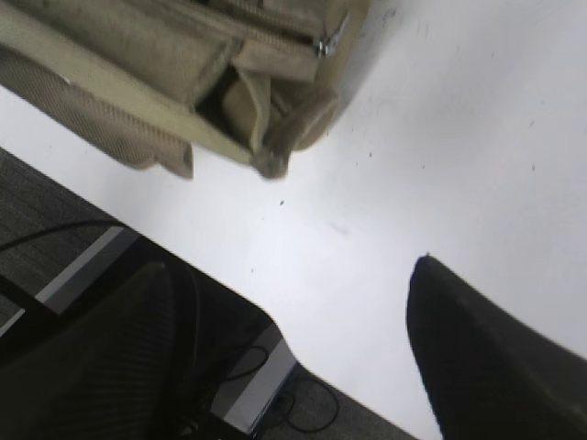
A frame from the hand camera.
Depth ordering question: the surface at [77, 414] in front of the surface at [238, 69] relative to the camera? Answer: yes
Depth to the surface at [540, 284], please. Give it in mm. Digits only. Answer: 324
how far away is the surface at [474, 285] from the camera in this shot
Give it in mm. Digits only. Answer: 334
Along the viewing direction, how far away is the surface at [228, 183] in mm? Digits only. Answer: 358
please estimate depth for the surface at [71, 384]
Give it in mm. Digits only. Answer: 69
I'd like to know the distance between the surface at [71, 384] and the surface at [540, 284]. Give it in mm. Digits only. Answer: 332
